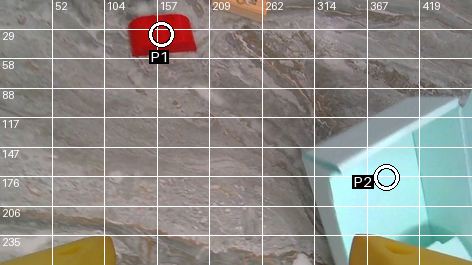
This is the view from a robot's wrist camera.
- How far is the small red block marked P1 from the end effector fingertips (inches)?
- about 9.6 inches
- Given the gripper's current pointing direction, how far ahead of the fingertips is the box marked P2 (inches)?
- about 5.6 inches
